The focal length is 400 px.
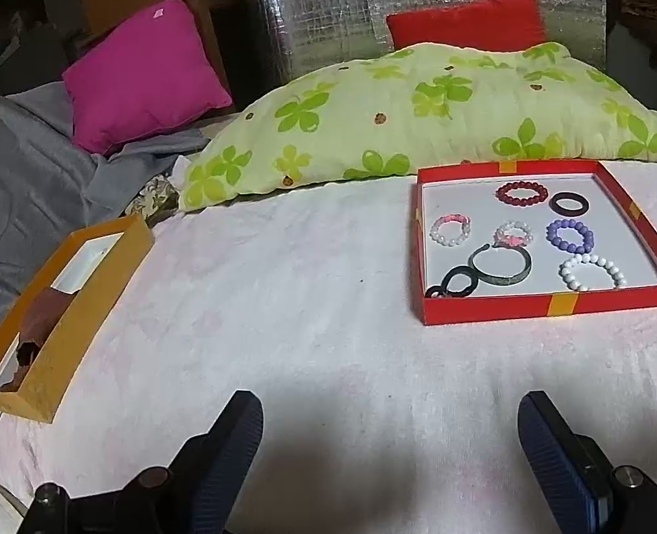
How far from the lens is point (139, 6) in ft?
2.737

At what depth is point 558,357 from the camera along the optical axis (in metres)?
0.281

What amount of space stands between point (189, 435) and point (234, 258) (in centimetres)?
25.3

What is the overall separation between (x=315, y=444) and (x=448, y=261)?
0.230m

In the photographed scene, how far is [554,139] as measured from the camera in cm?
51.8

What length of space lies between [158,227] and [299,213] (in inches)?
11.56

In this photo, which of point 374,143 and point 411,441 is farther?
point 374,143

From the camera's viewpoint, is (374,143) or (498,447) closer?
(498,447)

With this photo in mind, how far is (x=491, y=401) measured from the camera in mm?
273

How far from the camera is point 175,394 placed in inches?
14.28

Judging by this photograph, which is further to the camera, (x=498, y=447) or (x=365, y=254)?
(x=365, y=254)

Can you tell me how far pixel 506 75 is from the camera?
0.573m

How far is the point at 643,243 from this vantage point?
34.4 centimetres

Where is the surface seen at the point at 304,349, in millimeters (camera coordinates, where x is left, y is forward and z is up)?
(24, 366, -77)

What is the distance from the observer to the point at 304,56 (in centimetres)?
109.4

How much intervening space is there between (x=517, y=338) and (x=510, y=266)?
9.4 centimetres

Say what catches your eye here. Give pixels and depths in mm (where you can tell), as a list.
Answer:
- dark band (568, 204)
- orange box (62, 326): 424 mm
- red tray (550, 303): 304 mm
- metal bangle (500, 266)
- magenta cushion (141, 73): 776 mm
- green flowered pillow (426, 119): 563 mm

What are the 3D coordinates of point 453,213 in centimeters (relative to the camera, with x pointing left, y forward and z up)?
(-15.2, 46.9, 6.7)
